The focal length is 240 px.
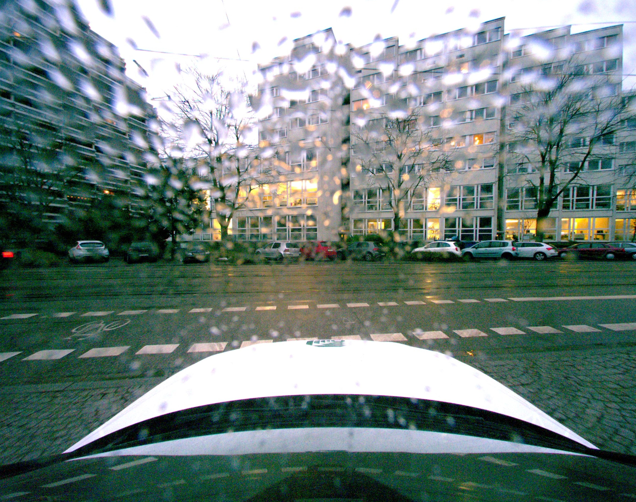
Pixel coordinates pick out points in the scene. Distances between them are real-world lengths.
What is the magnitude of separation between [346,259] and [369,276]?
9.82 m

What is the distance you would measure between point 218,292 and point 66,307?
10.7ft

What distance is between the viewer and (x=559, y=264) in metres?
14.2

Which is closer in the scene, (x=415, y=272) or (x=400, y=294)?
(x=400, y=294)

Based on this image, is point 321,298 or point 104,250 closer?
point 321,298

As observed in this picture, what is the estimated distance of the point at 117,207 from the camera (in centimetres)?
3989

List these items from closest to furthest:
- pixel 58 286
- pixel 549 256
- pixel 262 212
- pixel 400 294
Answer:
pixel 400 294, pixel 58 286, pixel 549 256, pixel 262 212

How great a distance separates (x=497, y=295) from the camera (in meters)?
6.38

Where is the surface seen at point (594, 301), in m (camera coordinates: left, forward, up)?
(-6.60, 5.77, -1.25)

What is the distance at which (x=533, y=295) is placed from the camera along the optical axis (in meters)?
6.37

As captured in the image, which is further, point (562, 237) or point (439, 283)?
point (562, 237)

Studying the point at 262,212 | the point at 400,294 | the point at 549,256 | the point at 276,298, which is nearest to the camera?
the point at 276,298

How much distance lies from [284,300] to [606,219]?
41840 mm

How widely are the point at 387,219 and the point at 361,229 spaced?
561 centimetres

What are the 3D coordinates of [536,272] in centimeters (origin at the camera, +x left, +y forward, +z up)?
(-960, 1067, -101)

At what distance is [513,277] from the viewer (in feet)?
30.3

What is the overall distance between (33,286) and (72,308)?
15.2 ft

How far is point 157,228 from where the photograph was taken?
2075 cm

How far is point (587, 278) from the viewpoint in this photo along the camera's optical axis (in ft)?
29.7

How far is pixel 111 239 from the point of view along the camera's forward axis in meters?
20.9

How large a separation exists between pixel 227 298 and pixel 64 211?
187 feet

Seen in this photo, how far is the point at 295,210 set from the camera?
85.3ft

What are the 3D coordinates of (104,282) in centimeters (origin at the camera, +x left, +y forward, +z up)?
(781, 854, -116)
